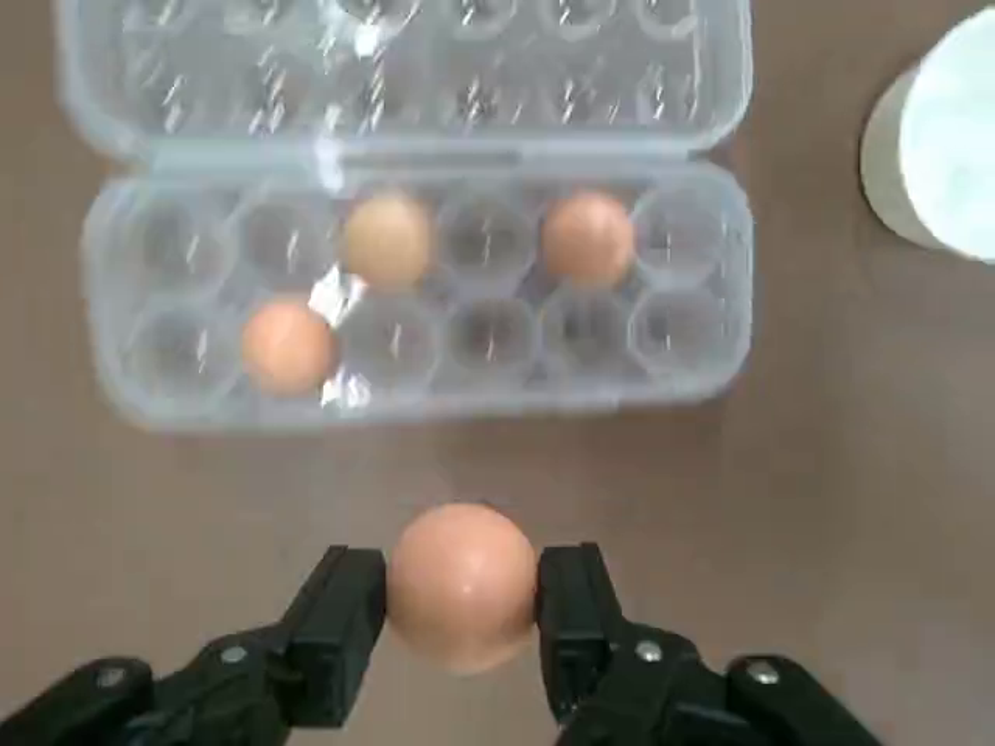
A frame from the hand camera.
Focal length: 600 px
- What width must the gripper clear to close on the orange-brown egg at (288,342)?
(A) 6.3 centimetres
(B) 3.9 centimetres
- B
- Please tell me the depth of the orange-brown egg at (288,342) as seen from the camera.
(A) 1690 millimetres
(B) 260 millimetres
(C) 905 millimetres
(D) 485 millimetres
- B
